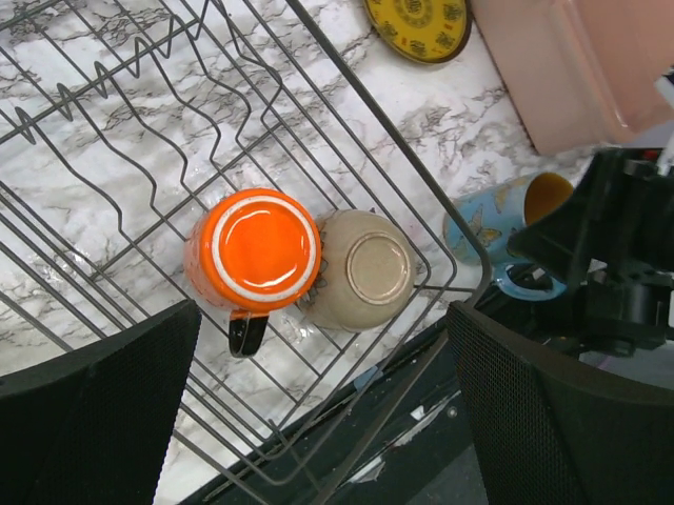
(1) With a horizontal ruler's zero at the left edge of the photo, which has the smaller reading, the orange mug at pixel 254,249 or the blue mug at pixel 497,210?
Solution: the orange mug
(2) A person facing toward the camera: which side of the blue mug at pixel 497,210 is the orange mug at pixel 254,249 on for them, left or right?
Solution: right
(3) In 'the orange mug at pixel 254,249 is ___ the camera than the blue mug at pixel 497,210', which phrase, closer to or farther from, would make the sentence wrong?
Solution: farther from
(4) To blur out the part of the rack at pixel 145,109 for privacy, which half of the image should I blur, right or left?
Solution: left
